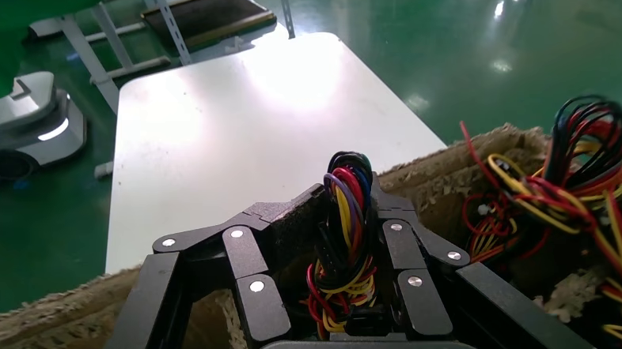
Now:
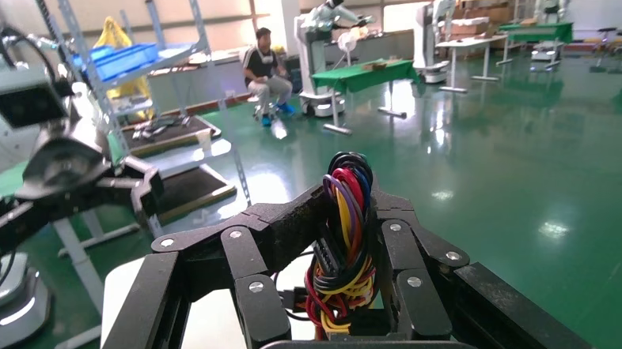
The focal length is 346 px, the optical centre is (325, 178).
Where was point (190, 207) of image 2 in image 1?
[221, 33]
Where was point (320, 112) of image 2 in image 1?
out of view
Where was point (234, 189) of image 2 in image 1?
[273, 17]
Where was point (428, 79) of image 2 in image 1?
out of view
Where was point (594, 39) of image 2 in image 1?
out of view
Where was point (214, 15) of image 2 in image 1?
out of view
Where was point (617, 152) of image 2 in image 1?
out of view
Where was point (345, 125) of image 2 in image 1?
out of view
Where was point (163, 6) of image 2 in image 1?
out of view
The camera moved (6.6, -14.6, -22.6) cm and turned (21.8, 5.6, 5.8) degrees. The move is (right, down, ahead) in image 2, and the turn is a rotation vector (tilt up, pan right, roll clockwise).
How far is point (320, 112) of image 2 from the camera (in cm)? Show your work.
Match in image 1: out of view, so can't triangulate
Depth ≈ 480.3 cm
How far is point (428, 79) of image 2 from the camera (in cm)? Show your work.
Match in image 1: out of view, so can't triangulate
Depth ≈ 606.6 cm
